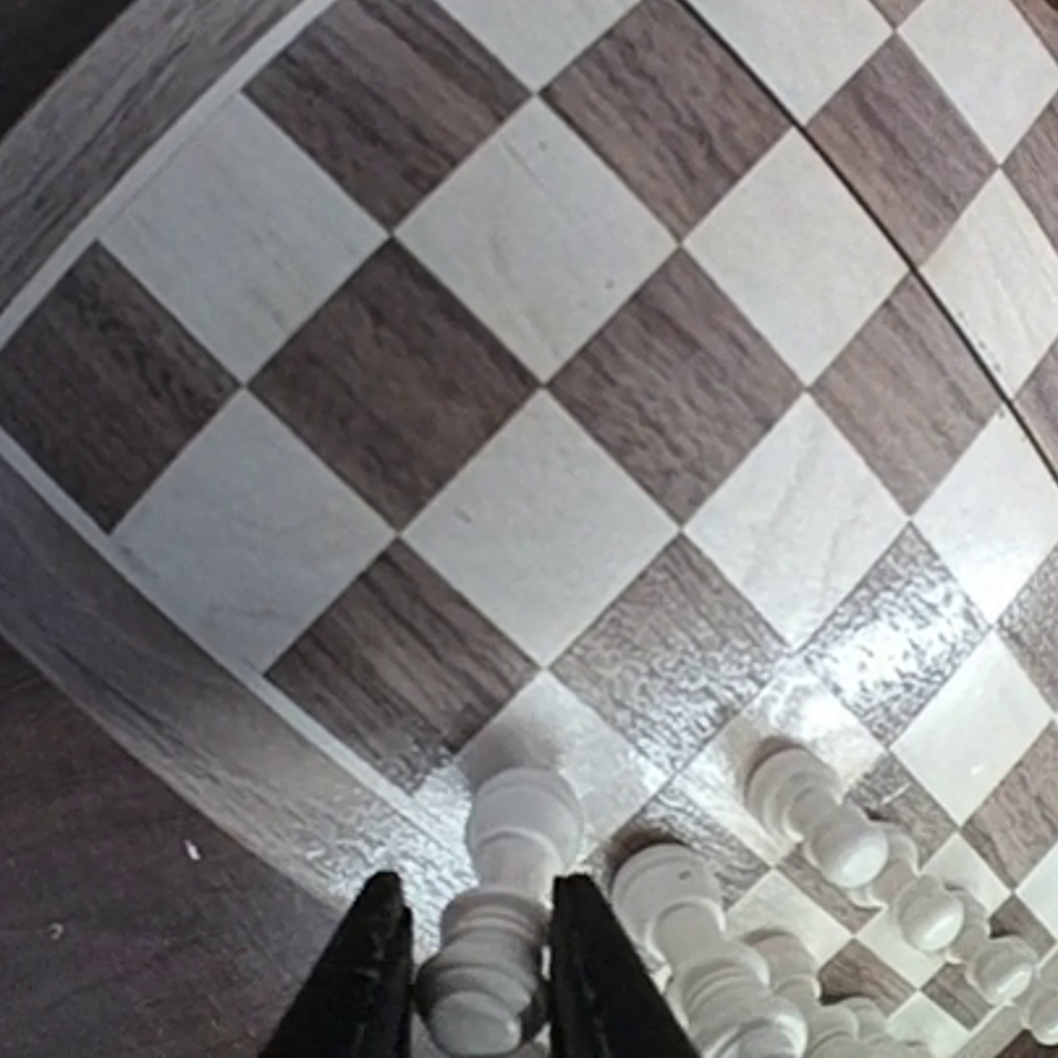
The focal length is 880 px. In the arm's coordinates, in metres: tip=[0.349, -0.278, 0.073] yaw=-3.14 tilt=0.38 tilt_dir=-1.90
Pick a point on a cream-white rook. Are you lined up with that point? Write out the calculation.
Cream-white rook: at (483, 980)
Spot straight below the gripper: (483, 913)
Error right in the image ≈ -0.002 m
Error up in the image ≈ 0.002 m
Image right, in the arm's axes = (cos(yaw), sin(yaw)) = (cos(-3.14), sin(-3.14)) = (-1.000, -0.002)
Image up, in the arm's axes = (-sin(yaw), cos(yaw)) = (0.002, -1.000)
Move = error right · image right + error up · image up = -0.002 · (-1.000, -0.002) + 0.002 · (0.002, -1.000) = (0.002, -0.002) m
Target = tip + move = (0.349, -0.278) + (0.002, -0.002) = (0.351, -0.280) m
Distance to move = √(0.002² + (-0.002)²) = 0.003 m
Lined up (within 0.02 m)? 0.003 < 0.02, so yes
